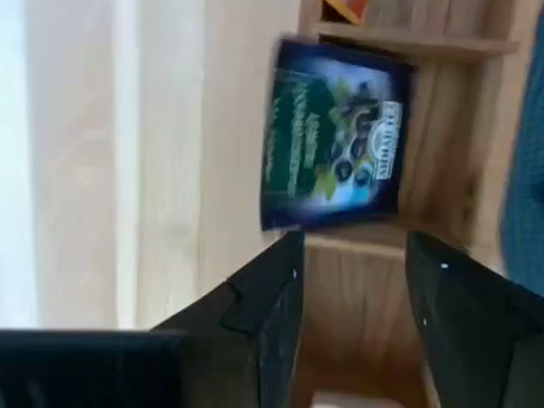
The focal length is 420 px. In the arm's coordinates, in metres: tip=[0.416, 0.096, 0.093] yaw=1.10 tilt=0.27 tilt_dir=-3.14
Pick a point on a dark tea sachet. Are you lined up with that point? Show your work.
Dark tea sachet: pixel (335, 147)
Where the gripper would land: (364, 209)
Offset right in the image ≈ -0.010 m
Offset up in the image ≈ 0.026 m
Image right, in the arm's axes = (cos(yaw), sin(yaw)) = (cos(1.10), sin(1.10)) = (0.454, 0.891)
Image up, in the arm's axes = (-sin(yaw), cos(yaw)) = (-0.891, 0.454)
Move = offset right × image right + offset up × image up = -0.010 × (0.454, 0.891) + 0.026 × (-0.891, 0.454) = (-0.028, 0.003) m
Target = tip + move = (0.416, 0.096) + (-0.028, 0.003) = (0.388, 0.099) m
Distance to move = √((-0.028)² + 0.003²) = 0.028 m
Lined up (within 0.02 m)? 0.028 ≥ 0.02, so no
